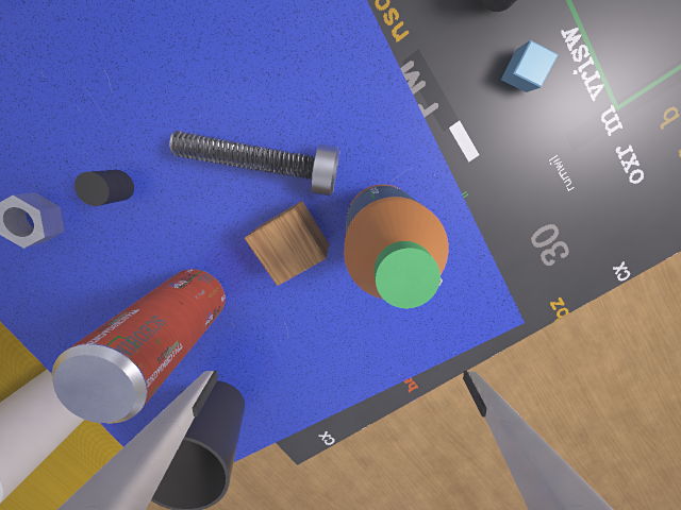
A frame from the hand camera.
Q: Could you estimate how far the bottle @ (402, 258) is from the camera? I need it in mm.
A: 154 millimetres.
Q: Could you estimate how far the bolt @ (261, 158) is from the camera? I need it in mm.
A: 257 millimetres.
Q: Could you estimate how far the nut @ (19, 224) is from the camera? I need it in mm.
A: 299 millimetres.
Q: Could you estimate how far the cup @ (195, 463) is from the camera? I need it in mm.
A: 323 millimetres.
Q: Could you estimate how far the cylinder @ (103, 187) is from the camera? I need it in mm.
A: 264 millimetres.
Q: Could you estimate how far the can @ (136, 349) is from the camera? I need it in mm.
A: 199 millimetres.
